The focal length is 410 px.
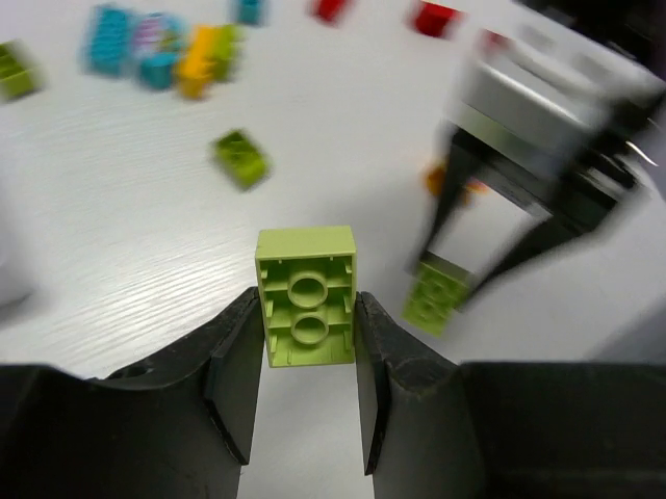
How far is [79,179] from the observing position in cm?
33.3

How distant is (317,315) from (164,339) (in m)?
0.221

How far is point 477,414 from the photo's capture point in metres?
0.039

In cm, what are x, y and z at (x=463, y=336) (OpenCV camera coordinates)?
(13.8, 8.3, 40.6)

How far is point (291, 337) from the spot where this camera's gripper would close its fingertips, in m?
0.016

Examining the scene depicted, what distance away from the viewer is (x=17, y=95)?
13.25 inches

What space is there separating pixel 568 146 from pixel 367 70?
354 mm

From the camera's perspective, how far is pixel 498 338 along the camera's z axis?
0.419m

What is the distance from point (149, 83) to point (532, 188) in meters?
0.341

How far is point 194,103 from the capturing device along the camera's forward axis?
387 millimetres

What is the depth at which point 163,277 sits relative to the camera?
33.2cm

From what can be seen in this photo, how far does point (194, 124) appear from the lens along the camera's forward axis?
381 mm

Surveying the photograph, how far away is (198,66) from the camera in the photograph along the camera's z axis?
14.53 inches

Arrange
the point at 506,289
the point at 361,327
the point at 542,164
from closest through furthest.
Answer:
the point at 361,327
the point at 542,164
the point at 506,289

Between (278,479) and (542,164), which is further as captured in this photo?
(278,479)

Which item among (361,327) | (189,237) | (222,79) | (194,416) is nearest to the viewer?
(194,416)

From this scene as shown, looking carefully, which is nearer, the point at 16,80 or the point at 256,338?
the point at 256,338

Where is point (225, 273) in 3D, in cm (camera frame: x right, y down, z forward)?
(-8.5, 1.8, 34.9)

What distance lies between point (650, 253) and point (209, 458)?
65.1 centimetres

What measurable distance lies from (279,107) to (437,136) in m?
0.188

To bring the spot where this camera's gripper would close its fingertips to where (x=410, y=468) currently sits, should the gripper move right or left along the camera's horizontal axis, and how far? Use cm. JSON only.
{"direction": "right", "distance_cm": 1.9}

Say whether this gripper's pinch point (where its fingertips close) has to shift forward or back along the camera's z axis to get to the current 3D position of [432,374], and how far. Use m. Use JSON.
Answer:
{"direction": "back", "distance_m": 0.077}

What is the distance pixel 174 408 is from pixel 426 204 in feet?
1.345

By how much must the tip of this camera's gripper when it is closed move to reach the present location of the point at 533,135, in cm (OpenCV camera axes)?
(9.3, -6.6, 2.1)

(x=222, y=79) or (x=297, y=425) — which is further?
(x=222, y=79)

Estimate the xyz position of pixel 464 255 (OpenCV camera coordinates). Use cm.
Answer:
(14.9, 0.2, 43.6)

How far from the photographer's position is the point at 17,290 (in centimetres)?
28.8
